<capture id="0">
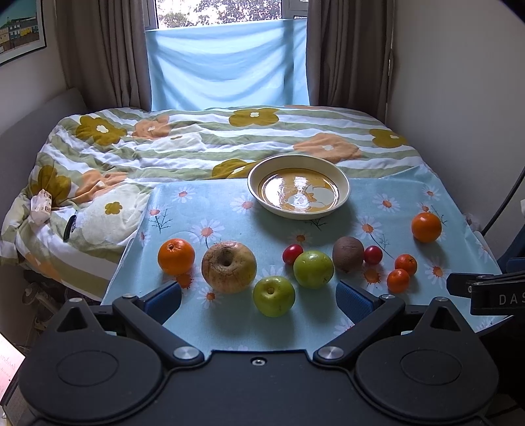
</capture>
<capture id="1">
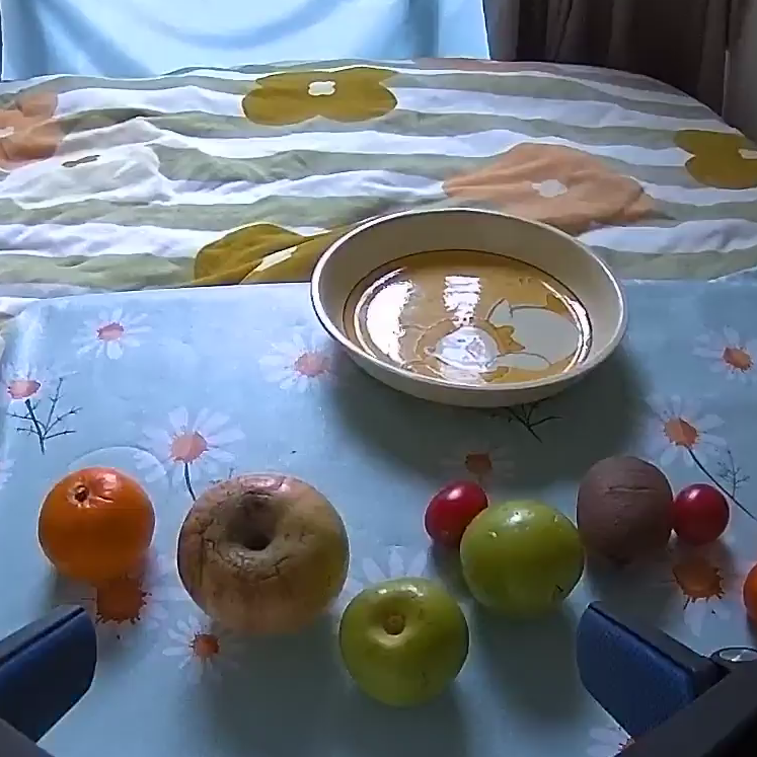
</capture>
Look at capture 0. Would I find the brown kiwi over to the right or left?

right

